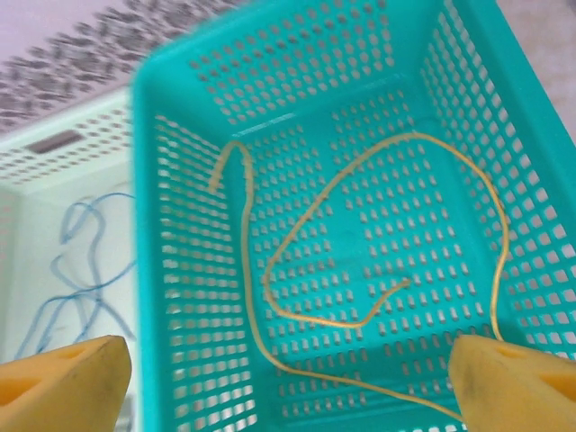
To center the teal basket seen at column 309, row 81 on the tool axis, the gripper moves 20 mm right and 46 mm up.
Looking down the gripper's axis, the fingertips are behind the teal basket by 277 mm.
